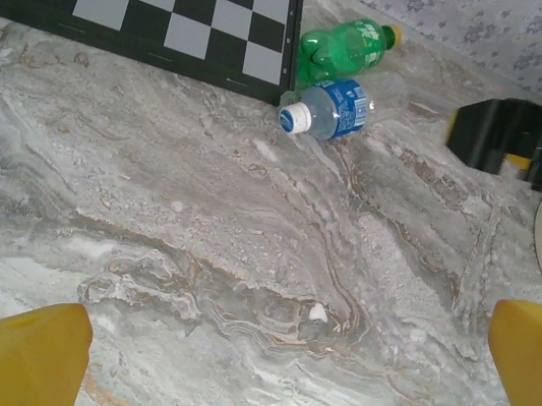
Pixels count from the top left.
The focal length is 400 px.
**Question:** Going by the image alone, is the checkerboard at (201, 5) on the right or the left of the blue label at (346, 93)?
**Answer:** Left.

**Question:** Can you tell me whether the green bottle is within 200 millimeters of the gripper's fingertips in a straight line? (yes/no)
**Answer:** No.

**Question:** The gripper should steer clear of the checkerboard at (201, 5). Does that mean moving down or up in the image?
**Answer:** Down.

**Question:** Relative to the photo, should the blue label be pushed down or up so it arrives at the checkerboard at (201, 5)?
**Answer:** Up.

